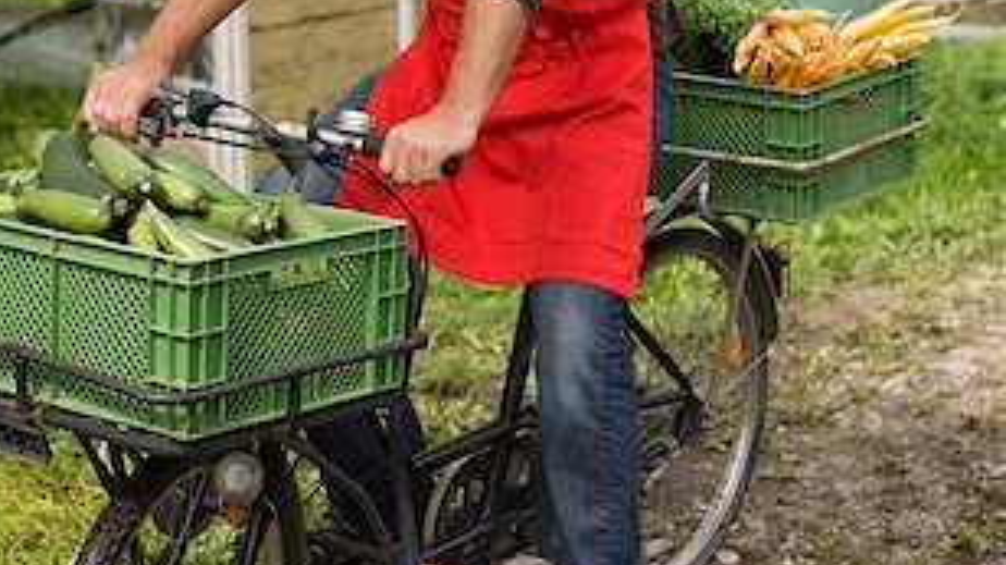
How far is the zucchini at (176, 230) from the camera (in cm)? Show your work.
Edge pixels: (143, 205), (217, 254)
True span ≈ 12.4 cm
Span in the image = √((217 - 143)² + (254 - 205)²) = 89 px
Focal length ≈ 2460 px
Distance = focal length × true span / span in the image = 2460 × 12.4 / 89 = 342.7 cm
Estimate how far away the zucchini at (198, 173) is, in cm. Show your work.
Edge pixels: (151, 149), (240, 203)
True span ≈ 15.5 cm
Span in the image = √((240 - 151)² + (203 - 149)²) = 104 px
Distance = focal length × true span / span in the image = 2460 × 15.5 / 104 = 366.6 cm
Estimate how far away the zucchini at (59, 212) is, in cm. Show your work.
Edge pixels: (16, 202), (113, 221)
True span ≈ 14.1 cm
Span in the image = √((113 - 16)² + (221 - 202)²) = 99 px
Distance = focal length × true span / span in the image = 2460 × 14.1 / 99 = 350.4 cm
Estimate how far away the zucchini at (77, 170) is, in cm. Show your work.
Edge pixels: (39, 184), (108, 184)
True span ≈ 10.1 cm
Span in the image = 108 - 39 = 69 px
Distance = focal length × true span / span in the image = 2460 × 10.1 / 69 = 360.1 cm
